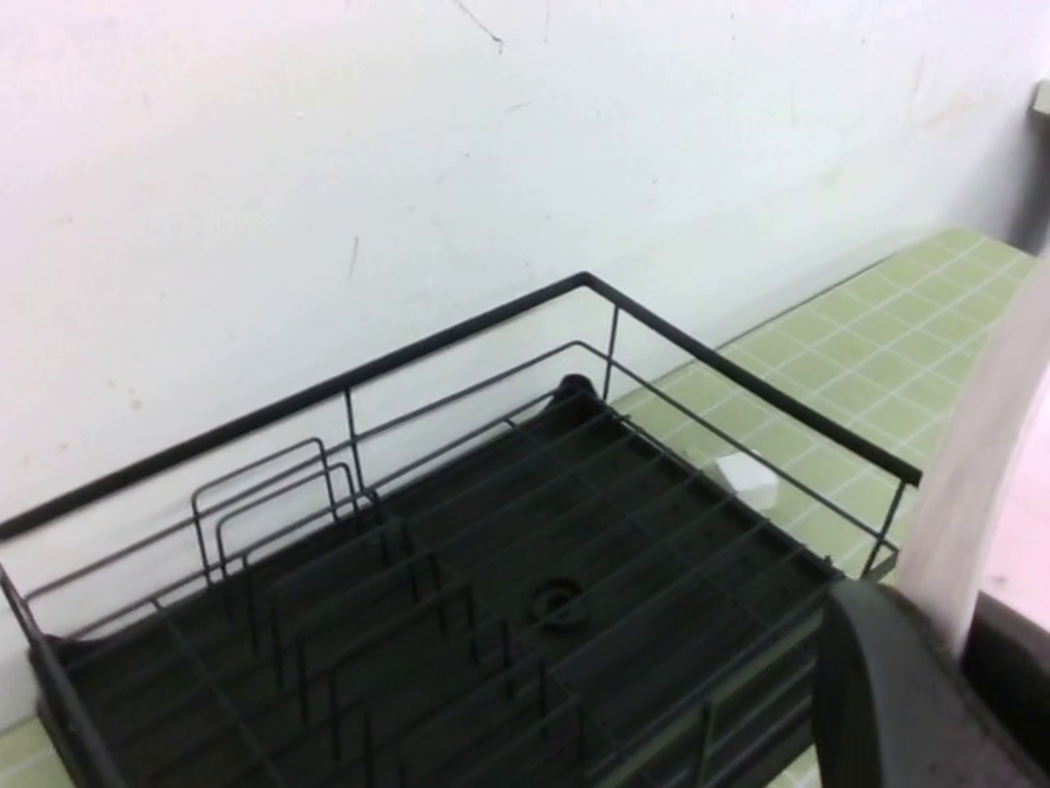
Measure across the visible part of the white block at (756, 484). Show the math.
Physical size ≈ 4.8 cm
Opposite edges: (718, 459), (777, 499)
Size in pixels = √((777 - 718)² + (499 - 459)²) = 71 px
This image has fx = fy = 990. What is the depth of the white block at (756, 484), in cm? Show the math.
Distance from the camera = focal length × physical size / size in pixels = 990 × 4.8 / 71 = 66.9 cm
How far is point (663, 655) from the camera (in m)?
0.587
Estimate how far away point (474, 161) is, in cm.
62.8
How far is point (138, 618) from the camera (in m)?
0.610
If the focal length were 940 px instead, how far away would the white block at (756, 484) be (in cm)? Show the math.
Distance from the camera = focal length × physical size / size in pixels = 940 × 4.8 / 71 = 63.5 cm
